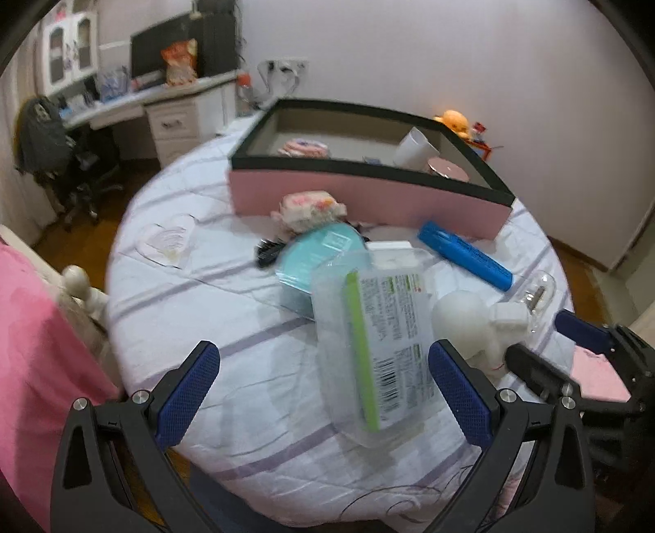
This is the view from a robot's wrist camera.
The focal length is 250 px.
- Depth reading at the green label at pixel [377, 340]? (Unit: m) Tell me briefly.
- 0.099 m.
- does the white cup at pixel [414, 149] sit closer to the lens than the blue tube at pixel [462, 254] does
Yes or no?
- no
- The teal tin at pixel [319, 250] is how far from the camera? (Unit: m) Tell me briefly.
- About 0.162 m from the camera.
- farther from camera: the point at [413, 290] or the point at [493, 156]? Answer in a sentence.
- The more distant is the point at [493, 156].
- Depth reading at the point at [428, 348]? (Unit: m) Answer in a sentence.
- I'd estimate 0.108 m.
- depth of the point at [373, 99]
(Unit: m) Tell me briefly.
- Roughly 1.152 m.
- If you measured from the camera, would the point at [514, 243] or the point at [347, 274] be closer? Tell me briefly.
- Looks like the point at [347, 274].
